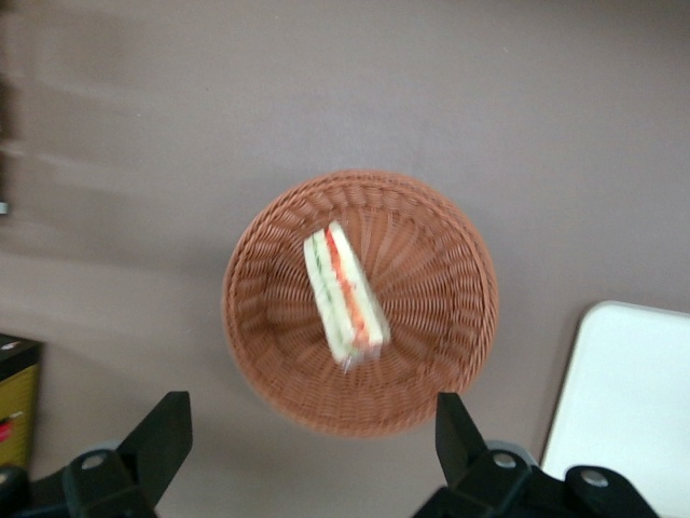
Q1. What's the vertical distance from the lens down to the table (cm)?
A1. 48.4 cm

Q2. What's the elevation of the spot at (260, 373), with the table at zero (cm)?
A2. 4.7 cm

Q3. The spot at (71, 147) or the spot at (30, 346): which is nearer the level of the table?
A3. The spot at (71, 147)

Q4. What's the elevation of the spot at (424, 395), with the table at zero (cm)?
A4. 4.2 cm

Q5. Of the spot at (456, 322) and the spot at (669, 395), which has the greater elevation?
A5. The spot at (456, 322)

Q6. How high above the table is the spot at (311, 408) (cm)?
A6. 4.4 cm

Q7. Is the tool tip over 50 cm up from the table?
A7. Nope

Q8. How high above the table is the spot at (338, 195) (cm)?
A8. 3.9 cm

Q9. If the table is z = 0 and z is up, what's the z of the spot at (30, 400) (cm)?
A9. 1.6 cm

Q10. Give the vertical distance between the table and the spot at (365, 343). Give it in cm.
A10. 12.7 cm

